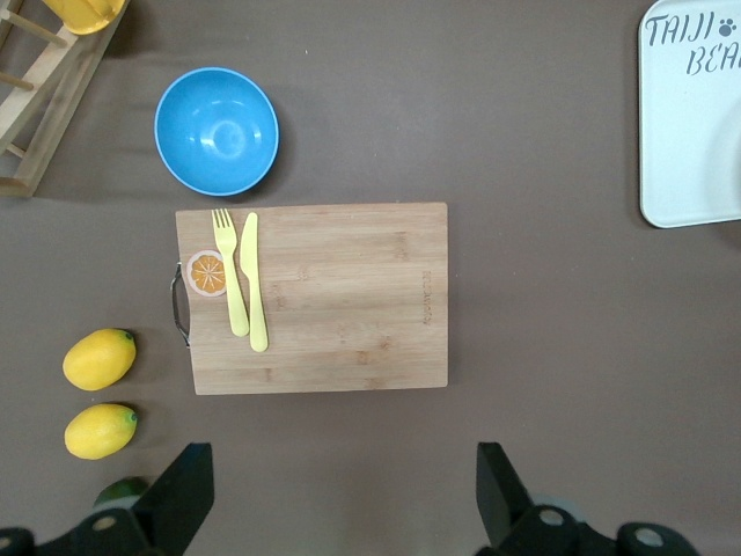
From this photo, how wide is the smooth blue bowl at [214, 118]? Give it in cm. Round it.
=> Roughly 13 cm.
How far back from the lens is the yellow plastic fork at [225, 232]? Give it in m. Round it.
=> Roughly 0.54 m from the viewpoint.
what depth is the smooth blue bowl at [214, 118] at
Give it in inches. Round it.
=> Maybe 20 in.
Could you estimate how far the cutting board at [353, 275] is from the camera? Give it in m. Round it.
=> Estimated at 0.55 m.
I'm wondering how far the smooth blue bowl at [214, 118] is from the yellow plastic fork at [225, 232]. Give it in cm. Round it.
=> Best guess: 13 cm.
